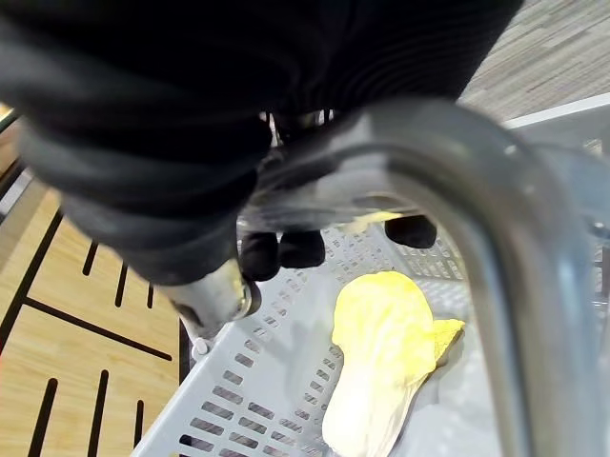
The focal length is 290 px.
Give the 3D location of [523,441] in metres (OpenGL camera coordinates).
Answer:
(0.049, -0.044, -0.062)

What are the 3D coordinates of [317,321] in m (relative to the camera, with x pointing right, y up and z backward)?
(0.020, -0.083, -0.296)

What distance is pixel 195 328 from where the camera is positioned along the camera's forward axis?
0.102 meters

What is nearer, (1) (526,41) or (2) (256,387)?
(2) (256,387)

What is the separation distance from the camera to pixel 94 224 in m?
0.061

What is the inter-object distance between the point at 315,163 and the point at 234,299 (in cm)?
5.3

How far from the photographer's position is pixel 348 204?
0.258ft

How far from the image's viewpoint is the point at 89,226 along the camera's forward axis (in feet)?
0.203

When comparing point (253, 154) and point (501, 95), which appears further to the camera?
point (501, 95)

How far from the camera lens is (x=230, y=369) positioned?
239 mm

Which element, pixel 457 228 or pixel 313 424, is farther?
pixel 313 424

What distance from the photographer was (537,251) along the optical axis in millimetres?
54

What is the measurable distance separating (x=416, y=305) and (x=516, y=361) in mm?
242

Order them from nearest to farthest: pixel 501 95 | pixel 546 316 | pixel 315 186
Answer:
1. pixel 546 316
2. pixel 315 186
3. pixel 501 95

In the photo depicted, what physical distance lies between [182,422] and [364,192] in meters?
0.236

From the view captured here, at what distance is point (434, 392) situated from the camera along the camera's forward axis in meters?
0.266

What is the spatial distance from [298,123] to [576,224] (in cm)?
6.7

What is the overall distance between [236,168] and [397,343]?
0.876ft

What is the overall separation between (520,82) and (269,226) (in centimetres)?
111.1

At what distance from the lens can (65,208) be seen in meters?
0.063

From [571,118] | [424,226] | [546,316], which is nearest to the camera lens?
[546,316]

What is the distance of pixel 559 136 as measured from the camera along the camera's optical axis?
0.176m

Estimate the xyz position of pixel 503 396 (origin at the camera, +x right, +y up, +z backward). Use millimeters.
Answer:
(44, -34, -63)
